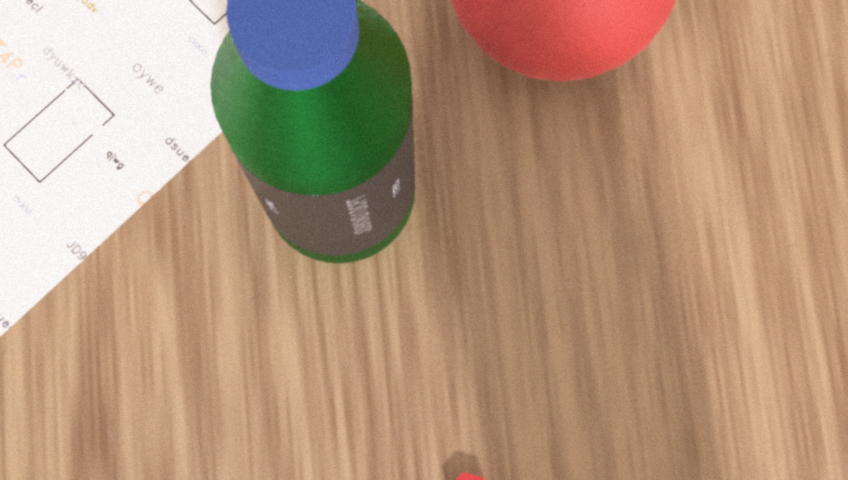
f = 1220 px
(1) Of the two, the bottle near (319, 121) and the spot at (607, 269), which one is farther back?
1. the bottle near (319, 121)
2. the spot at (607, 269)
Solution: 2.
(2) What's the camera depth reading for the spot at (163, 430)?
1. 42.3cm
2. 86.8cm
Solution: 1.
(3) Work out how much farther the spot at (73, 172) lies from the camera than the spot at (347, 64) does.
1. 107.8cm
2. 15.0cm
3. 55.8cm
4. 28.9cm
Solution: 2.
